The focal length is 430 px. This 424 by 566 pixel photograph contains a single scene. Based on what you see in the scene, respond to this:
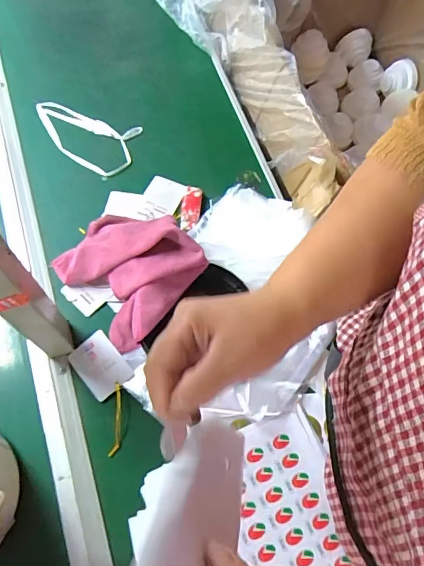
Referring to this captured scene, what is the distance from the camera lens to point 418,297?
0.837 ft

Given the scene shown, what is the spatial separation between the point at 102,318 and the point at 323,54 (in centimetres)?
85.3

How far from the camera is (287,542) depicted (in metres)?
0.434

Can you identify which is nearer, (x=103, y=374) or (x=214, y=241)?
(x=103, y=374)

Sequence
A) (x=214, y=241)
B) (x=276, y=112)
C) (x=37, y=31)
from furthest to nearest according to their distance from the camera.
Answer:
(x=37, y=31)
(x=276, y=112)
(x=214, y=241)

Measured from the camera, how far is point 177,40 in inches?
29.12

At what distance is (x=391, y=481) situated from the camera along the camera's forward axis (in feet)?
0.934

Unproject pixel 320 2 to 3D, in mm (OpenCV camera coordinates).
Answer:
(235, -605, 947)

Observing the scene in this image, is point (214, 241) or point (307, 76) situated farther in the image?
point (307, 76)

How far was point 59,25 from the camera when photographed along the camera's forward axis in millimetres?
732

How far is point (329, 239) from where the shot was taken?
1.017ft

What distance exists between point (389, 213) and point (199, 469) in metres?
0.227

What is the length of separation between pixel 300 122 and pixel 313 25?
0.549 m

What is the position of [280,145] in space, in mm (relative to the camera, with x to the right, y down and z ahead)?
(102, -204, 646)

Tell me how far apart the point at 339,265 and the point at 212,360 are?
0.378 ft

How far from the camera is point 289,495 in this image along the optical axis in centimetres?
45.3

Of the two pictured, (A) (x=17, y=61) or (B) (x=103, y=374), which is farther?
(A) (x=17, y=61)

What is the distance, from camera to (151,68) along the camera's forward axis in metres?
0.715

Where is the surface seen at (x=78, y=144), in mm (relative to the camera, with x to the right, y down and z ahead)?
(-198, -205, 647)

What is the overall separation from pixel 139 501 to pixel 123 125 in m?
0.524

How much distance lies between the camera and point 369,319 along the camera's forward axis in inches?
14.68

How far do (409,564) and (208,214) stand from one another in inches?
17.56

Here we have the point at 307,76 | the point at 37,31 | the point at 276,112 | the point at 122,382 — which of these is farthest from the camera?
the point at 307,76
